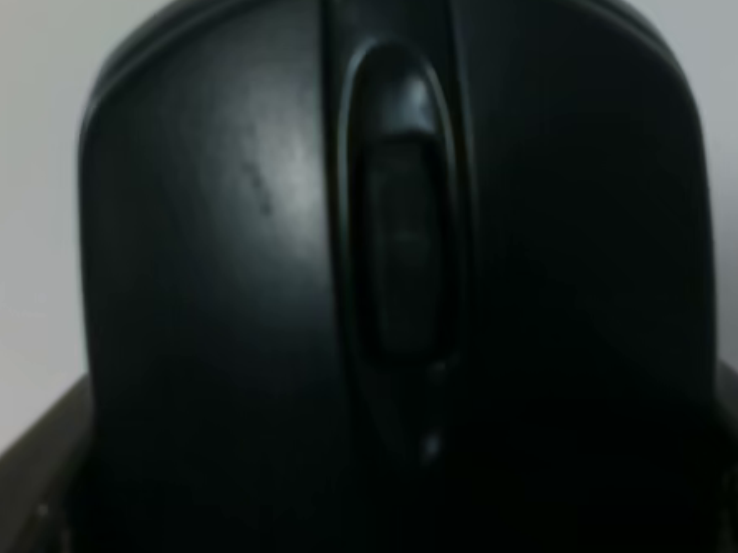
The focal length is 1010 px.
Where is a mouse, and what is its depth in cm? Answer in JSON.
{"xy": [396, 217], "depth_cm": 9.2}
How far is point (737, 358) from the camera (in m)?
0.168
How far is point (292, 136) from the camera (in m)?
0.090
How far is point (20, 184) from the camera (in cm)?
14.3
